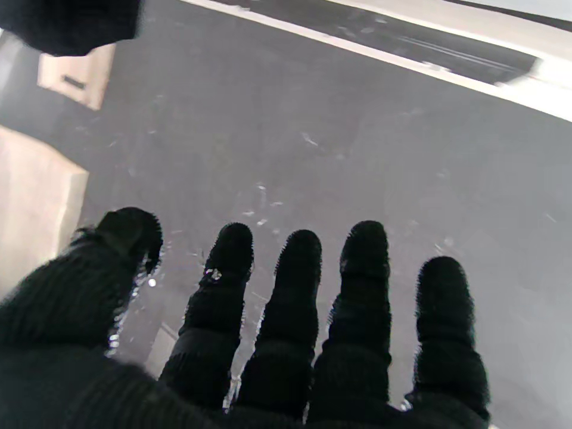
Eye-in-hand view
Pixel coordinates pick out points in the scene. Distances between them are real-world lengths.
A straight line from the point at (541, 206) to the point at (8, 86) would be 1264 millimeters long.
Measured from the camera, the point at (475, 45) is 472 millimeters away.
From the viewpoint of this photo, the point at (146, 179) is 696 millimeters away.
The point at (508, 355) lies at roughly 515 millimeters from the camera.
